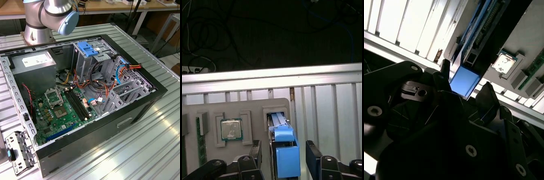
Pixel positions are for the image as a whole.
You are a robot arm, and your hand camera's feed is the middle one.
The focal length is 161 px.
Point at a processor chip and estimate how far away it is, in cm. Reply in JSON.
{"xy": [231, 128], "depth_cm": 27.4}
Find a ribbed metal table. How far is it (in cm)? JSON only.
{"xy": [348, 107], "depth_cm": 30.5}
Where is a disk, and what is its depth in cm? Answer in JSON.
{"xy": [283, 141], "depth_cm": 14.5}
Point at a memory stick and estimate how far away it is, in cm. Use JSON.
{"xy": [199, 141], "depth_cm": 26.4}
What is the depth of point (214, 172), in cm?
9.5
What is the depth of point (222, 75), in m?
0.29
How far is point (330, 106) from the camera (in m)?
0.30
